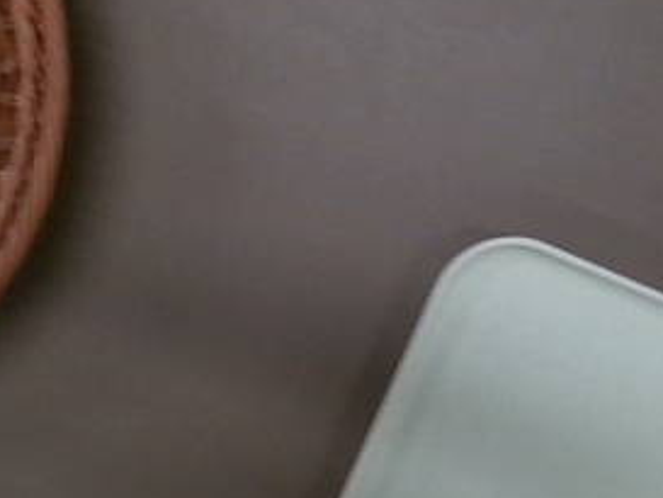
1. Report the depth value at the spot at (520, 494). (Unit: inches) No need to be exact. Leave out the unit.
16
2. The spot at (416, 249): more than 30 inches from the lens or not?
no
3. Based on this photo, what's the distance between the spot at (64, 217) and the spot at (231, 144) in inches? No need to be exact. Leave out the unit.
3
